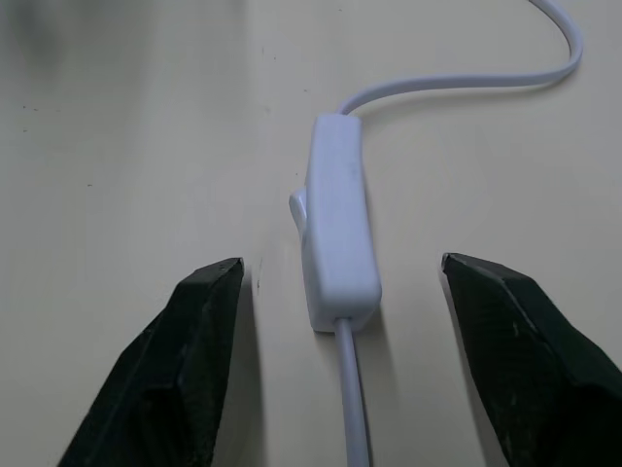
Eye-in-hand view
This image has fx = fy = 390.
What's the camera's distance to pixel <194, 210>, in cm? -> 11.5
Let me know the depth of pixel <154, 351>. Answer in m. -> 0.063
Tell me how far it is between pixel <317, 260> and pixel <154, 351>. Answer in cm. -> 3.8
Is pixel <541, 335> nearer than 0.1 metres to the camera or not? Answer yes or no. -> yes
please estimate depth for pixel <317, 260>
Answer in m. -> 0.086
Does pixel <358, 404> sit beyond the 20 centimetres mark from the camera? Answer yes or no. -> no
